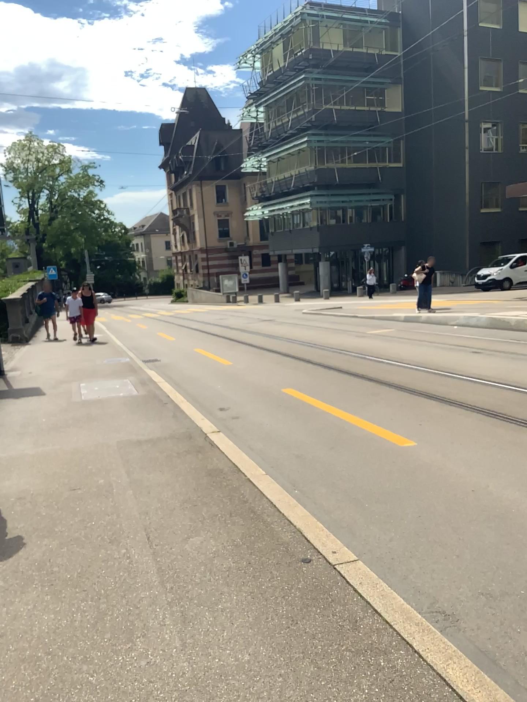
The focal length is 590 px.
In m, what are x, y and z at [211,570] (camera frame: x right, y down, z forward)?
(-0.25, 1.13, 2.93)

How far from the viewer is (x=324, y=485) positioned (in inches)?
163

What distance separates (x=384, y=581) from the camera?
287 cm

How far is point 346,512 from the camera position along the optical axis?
3660 mm

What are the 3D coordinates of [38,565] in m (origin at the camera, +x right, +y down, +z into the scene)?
(-1.17, 1.16, 3.06)

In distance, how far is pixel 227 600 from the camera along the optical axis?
8.68 feet

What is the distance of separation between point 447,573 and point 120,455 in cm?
291

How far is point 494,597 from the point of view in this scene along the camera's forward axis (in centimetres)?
269

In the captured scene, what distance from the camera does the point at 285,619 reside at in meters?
2.47

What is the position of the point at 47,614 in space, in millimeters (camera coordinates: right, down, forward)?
(-960, 1208, 2611)

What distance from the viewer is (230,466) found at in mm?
4477

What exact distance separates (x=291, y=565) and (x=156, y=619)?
29.1 inches

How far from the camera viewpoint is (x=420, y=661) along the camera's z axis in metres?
2.19

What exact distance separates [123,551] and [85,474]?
1.44 metres

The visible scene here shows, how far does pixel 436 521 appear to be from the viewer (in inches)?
137
